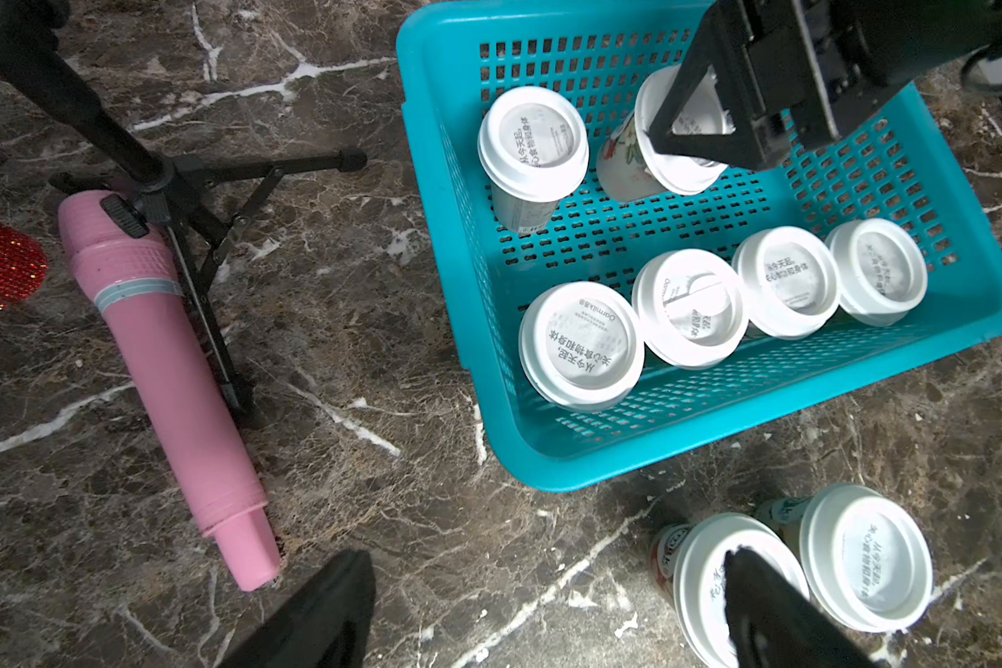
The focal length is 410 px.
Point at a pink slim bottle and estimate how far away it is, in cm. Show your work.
Pixel: (122, 268)
Endpoints: (86, 192), (276, 574)
Apparent size = sqrt((276 - 86)^2 + (574 - 192)^2) = 427 px
Real size ≈ 22.9 cm
Distance = focal length * real size / apparent size = 410 * 22.9 / 427 = 22.0 cm
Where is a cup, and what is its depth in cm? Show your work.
Pixel: (531, 135)
Endpoints: (485, 171), (587, 143)
Apparent size = sqrt((587 - 485)^2 + (171 - 143)^2) = 106 px
Real size ≈ 6.5 cm
Distance = focal length * real size / apparent size = 410 * 6.5 / 106 = 25.1 cm
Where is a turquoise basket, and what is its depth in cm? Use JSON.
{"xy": [576, 44], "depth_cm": 27.4}
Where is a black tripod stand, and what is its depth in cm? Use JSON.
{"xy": [166, 185], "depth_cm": 20.7}
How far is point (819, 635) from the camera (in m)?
0.07
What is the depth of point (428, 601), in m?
0.25
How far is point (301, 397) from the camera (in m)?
0.27
